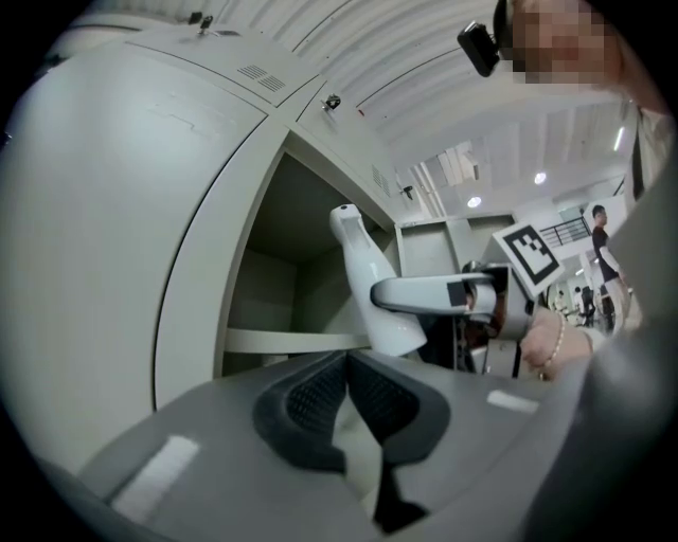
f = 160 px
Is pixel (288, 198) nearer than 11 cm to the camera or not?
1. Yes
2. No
2
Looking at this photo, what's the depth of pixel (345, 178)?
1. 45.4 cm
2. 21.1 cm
2
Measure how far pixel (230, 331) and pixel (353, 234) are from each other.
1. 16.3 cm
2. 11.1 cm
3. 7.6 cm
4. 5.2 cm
1
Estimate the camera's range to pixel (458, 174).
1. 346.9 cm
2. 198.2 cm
1
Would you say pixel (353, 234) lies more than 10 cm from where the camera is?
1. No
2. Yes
2
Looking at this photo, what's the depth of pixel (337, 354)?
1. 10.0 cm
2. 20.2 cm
1
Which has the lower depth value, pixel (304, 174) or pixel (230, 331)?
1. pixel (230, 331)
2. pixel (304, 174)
1
